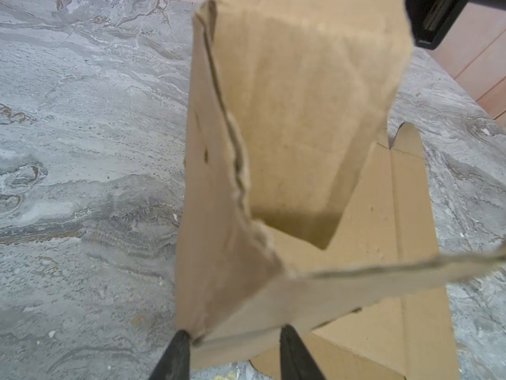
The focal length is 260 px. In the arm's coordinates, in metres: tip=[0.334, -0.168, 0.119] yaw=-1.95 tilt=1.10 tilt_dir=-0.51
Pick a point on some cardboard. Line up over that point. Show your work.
Cardboard: pixel (303, 46)
Spot straight below the gripper: (190, 368)
Error right in the image ≈ -0.004 m
Error up in the image ≈ 0.043 m
Image right, in the arm's axes = (cos(yaw), sin(yaw)) = (cos(-1.95), sin(-1.95)) = (-0.370, -0.929)
Image up, in the arm's axes = (-sin(yaw), cos(yaw)) = (0.929, -0.370)
Move = error right × image right + error up × image up = -0.004 × (-0.370, -0.929) + 0.043 × (0.929, -0.370) = (0.041, -0.012) m
New position = tip + move = (0.334, -0.168) + (0.041, -0.012) = (0.375, -0.180) m
Distance to move = √(0.041² + (-0.012)²) = 0.043 m
Lined up already (within 0.02 m)? 0.043 ≥ 0.02, so no
